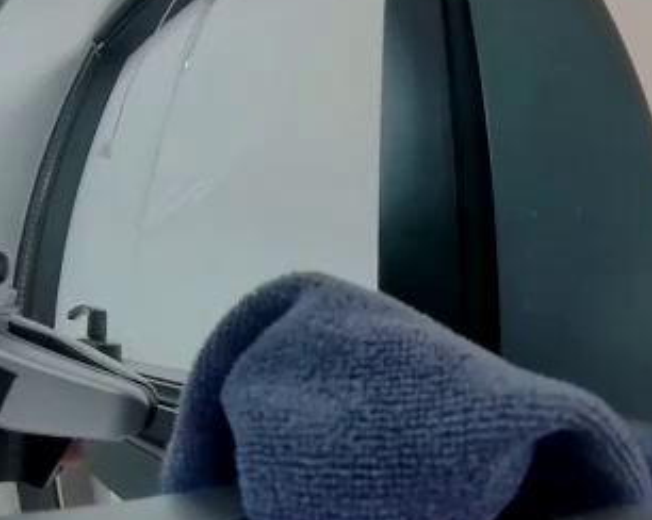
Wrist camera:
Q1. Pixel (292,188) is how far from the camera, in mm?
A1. about 284 millimetres

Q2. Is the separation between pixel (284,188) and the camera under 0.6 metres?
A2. yes

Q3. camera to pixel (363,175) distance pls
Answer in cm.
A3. about 24.7 centimetres

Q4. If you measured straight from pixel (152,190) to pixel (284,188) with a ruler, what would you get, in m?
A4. about 0.256 metres

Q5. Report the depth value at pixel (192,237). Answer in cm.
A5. about 35.3 centimetres

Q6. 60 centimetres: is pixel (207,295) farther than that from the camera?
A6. no

